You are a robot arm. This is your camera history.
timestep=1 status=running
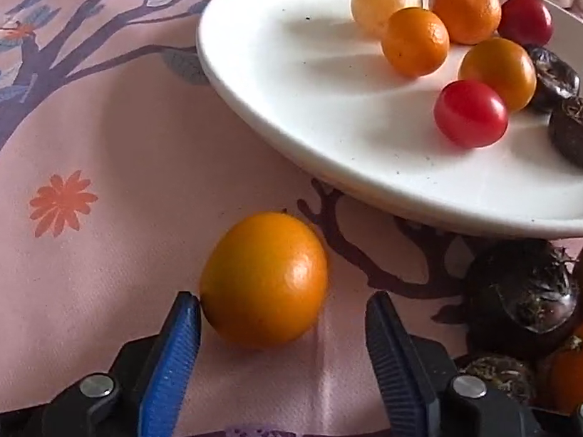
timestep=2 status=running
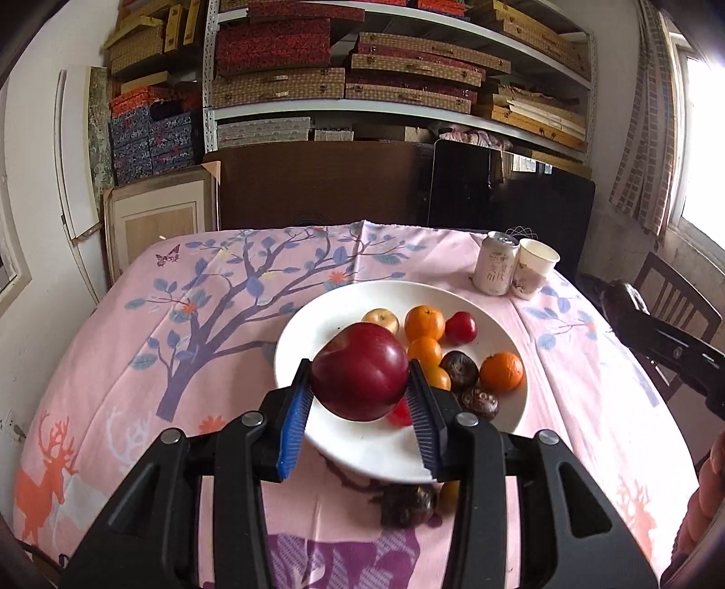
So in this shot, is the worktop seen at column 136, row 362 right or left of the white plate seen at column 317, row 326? left
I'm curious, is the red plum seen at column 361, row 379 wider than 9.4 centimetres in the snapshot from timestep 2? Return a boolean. false
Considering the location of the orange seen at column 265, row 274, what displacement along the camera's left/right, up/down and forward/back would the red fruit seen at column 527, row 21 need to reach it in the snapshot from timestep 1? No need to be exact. 16 centimetres to the left, 13 centimetres down, 11 centimetres back
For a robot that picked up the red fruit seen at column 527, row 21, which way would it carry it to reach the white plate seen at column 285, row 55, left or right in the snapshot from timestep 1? left
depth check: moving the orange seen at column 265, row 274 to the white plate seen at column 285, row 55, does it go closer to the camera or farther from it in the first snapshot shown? farther
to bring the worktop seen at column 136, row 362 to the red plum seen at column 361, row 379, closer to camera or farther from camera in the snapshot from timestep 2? closer
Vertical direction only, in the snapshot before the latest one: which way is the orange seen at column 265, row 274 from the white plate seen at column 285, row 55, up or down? down
